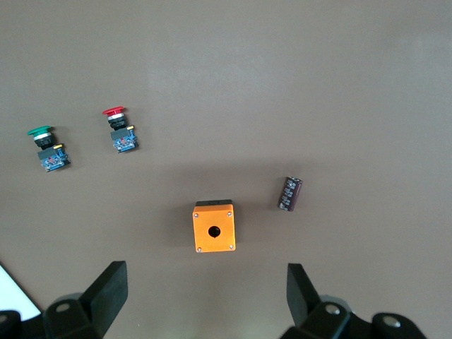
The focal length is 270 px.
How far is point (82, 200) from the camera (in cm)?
53.7
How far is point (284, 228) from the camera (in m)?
0.56
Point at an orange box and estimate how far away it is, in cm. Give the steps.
Position in the image: (214, 227)
Opposite edges: (212, 200), (215, 250)
Span in the image = √((215 − 212)² + (250 − 200)²) = 50 px
Actual span ≈ 9.4 cm
Distance = focal length × actual span ÷ span in the image = 270 × 9.4 ÷ 50 = 50.8 cm
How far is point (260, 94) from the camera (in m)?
0.50
